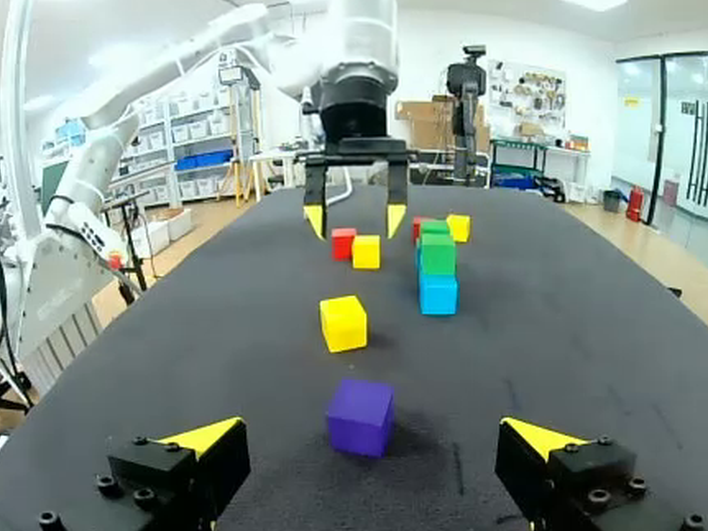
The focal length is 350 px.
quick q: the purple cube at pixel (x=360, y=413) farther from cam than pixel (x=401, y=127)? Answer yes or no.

no

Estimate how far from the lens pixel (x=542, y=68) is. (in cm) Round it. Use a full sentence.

Along the camera's viewing axis, pixel (x=542, y=68) is 371 centimetres out.

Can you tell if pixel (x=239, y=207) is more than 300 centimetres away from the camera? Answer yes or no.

yes

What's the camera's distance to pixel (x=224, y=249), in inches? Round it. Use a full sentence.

The distance between the lens and pixel (x=224, y=249) is 19 inches.

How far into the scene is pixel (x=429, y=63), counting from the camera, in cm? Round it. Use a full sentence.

The distance between the lens and pixel (x=429, y=63) is 402 centimetres.

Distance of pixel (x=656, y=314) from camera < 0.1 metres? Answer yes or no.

no

